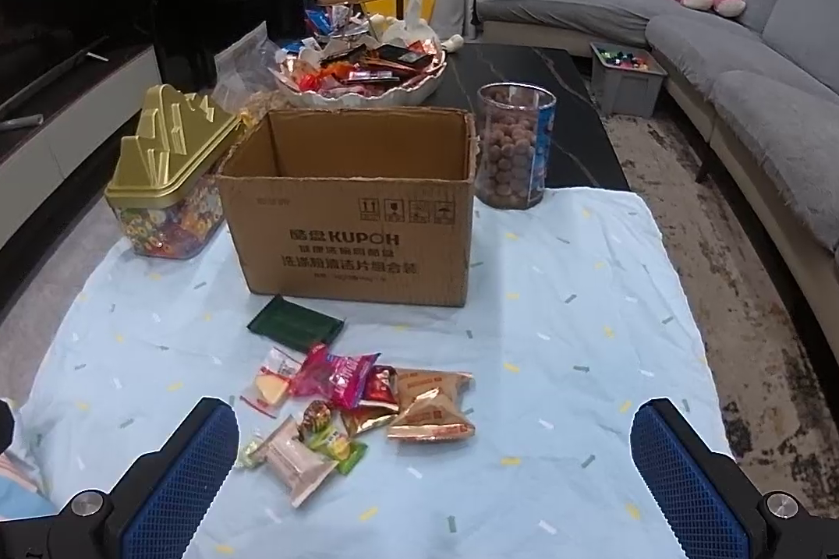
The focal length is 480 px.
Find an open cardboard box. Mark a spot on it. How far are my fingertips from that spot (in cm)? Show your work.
Where the fingertips would meet: at (439, 391), depth ≈ 12.9 cm
Open cardboard box: at (358, 206), depth ≈ 40.8 cm
Forward = object depth − fingertip depth = 40.8 − 12.9 = 27.9 cm
Right of the fingertips ≈ -6.7 cm
Down from the fingertips ≈ -8.1 cm
Total distance = √(forward² + right² + down²) = √(27.9² + (-6.7)² + (-8.1)²) = 29.8 cm
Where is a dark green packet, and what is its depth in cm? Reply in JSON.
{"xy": [295, 322], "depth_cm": 46.1}
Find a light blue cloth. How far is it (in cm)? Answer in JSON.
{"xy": [506, 461], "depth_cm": 35.9}
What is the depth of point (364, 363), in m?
0.404
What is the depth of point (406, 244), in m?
0.433
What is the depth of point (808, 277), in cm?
82.4
